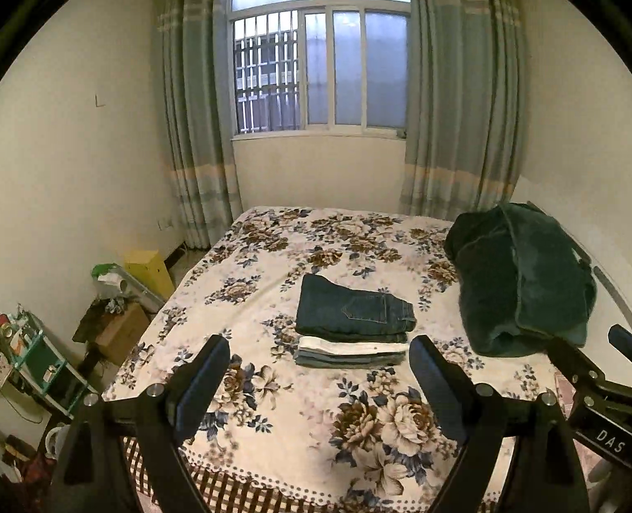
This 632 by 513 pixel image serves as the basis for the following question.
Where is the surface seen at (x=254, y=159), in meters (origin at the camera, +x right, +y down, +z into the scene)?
(-0.470, -0.747, 1.797)

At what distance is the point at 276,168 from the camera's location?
180.8cm

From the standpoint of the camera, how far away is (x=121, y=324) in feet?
3.702

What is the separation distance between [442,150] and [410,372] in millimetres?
1400

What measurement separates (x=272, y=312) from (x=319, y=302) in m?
0.290

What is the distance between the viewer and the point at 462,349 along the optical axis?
0.736 m

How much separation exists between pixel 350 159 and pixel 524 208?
1177 mm

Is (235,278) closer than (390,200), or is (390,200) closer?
(235,278)

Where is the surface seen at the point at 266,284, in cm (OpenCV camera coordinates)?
(-20.6, 11.7, 104.2)

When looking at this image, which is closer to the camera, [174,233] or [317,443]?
[317,443]

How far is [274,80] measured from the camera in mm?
1602

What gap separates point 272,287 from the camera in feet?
3.363

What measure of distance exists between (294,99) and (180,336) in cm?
175.8

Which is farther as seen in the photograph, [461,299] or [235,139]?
[235,139]

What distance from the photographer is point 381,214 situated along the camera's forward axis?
153.8cm

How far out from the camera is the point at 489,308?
26.93 inches

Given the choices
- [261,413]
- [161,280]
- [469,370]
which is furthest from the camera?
[161,280]

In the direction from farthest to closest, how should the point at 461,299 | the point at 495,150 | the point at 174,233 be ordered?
the point at 174,233
the point at 495,150
the point at 461,299

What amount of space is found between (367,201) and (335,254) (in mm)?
756

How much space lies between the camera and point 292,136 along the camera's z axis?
65.28 inches

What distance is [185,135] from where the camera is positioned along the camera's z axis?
161.7cm

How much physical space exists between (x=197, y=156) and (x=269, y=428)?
186.4 cm

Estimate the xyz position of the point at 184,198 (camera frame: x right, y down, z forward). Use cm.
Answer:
(-112.2, -49.8, 190.9)
